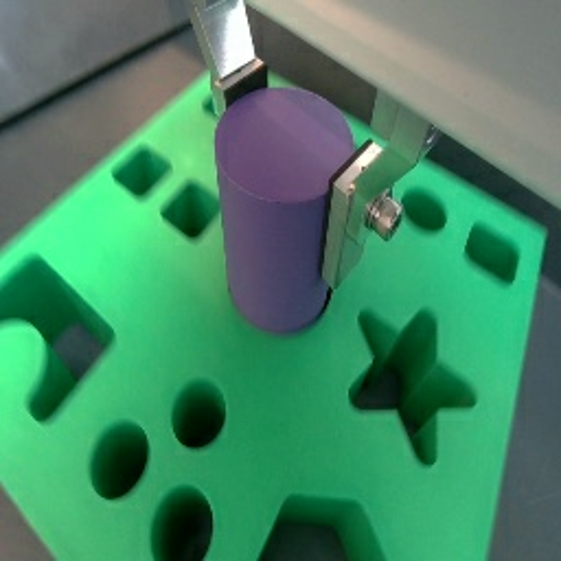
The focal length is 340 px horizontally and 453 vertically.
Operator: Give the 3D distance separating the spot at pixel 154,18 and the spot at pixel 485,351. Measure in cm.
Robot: 37.8 centimeters
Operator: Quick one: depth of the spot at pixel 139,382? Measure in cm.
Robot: 14.3 centimeters
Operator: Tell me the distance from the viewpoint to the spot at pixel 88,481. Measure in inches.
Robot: 4.9 inches
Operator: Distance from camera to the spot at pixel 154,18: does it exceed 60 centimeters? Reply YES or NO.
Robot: NO
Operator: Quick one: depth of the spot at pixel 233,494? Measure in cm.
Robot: 12.6 centimeters
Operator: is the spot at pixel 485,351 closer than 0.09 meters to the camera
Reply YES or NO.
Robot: NO
